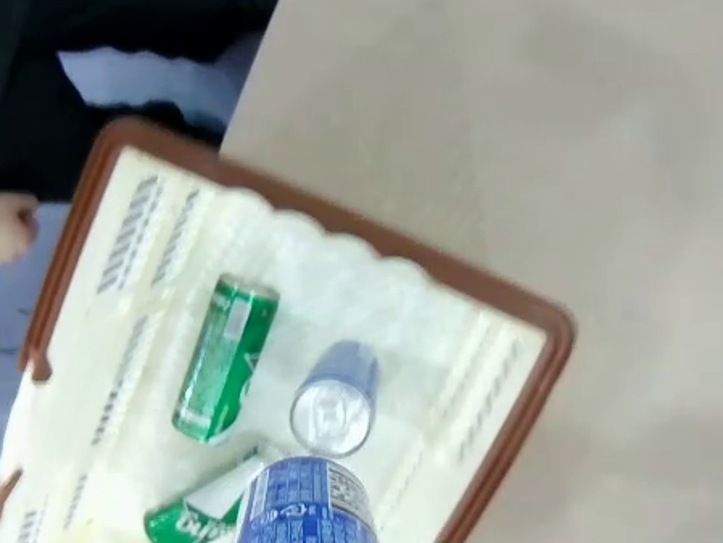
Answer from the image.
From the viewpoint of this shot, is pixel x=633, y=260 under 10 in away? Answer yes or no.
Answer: no
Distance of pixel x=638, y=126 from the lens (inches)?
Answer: 14.9 in
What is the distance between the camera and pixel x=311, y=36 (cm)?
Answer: 37.4 cm
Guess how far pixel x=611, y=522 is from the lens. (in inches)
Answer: 18.5 in
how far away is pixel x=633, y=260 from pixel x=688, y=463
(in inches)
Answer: 8.3 in
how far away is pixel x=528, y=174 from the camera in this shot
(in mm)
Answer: 393 mm
